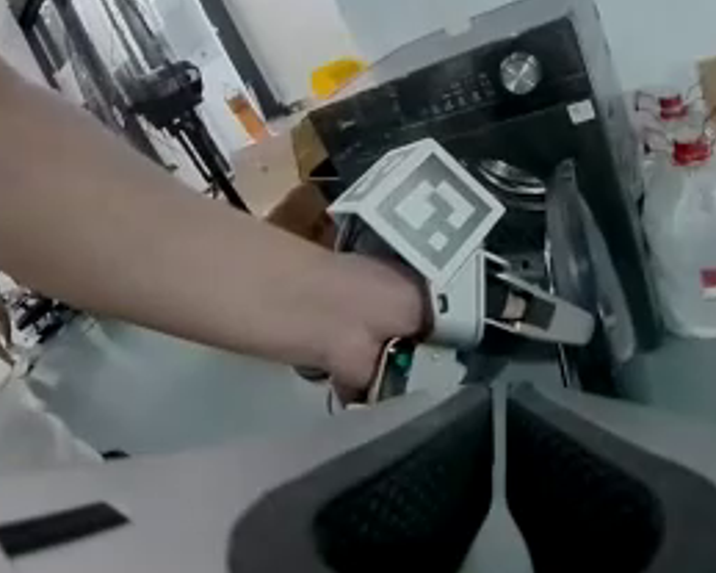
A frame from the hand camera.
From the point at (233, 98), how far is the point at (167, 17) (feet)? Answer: 2.8 feet
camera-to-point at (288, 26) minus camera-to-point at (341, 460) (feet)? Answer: 5.7 feet
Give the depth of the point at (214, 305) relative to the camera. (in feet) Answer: 0.8 feet
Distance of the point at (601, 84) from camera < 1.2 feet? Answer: no
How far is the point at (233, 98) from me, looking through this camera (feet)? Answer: 6.6 feet
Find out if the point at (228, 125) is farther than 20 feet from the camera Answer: no
